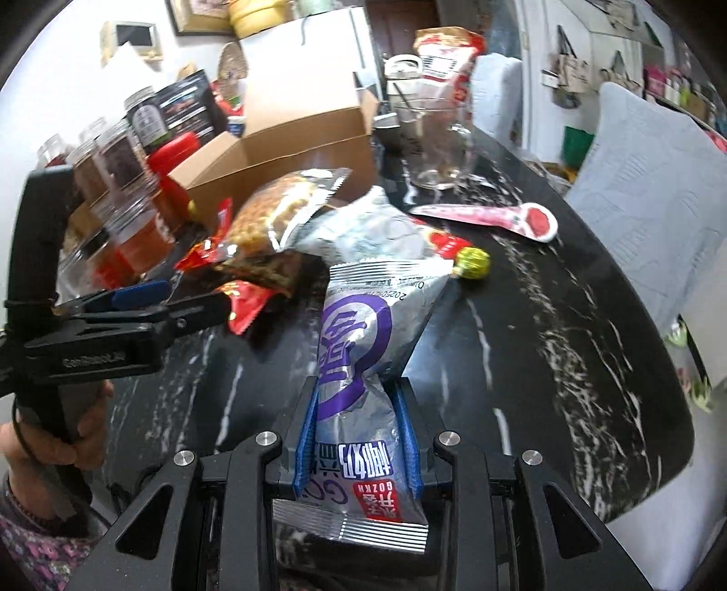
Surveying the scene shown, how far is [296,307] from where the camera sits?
9.12 inches

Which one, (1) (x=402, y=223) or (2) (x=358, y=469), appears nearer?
(2) (x=358, y=469)

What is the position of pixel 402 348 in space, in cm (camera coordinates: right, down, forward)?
(1.7, 1.5, 10.8)

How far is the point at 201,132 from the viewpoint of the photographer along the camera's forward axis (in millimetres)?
401

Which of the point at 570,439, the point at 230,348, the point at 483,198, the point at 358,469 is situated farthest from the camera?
the point at 483,198

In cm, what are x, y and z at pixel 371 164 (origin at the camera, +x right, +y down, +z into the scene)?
(1.5, -16.1, 28.0)

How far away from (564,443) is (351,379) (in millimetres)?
140

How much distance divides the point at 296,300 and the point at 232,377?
8.4 centimetres

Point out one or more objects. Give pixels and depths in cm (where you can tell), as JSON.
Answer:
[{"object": "glass mug", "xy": [436, 146]}, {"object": "grey chair", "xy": [654, 182]}, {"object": "pink packet", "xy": [500, 216], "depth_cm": 24.7}, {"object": "green lollipop", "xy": [473, 264], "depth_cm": 19.8}, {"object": "black marble table", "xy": [523, 346], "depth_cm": 16.8}]

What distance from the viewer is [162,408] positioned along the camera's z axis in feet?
0.61

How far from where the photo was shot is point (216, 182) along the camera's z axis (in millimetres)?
274

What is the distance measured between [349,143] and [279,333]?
0.672 ft

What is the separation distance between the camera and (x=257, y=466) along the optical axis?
6.4 cm

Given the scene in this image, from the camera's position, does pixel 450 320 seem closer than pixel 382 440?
No

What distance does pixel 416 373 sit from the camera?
17.3cm

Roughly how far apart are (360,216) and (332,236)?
1.01 inches

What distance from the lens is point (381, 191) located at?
0.22m

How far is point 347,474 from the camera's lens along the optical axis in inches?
3.16
